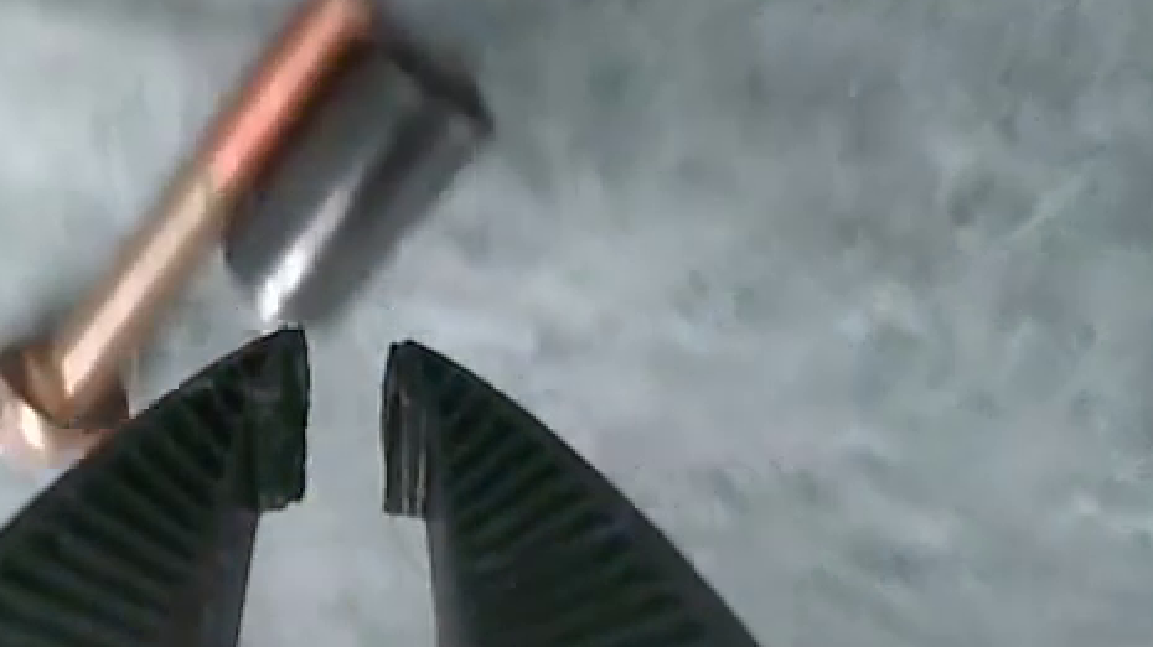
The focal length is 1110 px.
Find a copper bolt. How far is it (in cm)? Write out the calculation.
Pixel: (53, 402)
Edge pixels: (2, 453), (372, 30)
Size in the image = √((372 - 2)² + (453 - 30)²) = 562 px
True size ≈ 7.7 cm
Depth = focal length · true size / size in the image = 1110 · 7.7 / 562 = 15.2 cm
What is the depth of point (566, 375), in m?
0.16
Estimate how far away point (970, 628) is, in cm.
17.4
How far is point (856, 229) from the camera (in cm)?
15.0
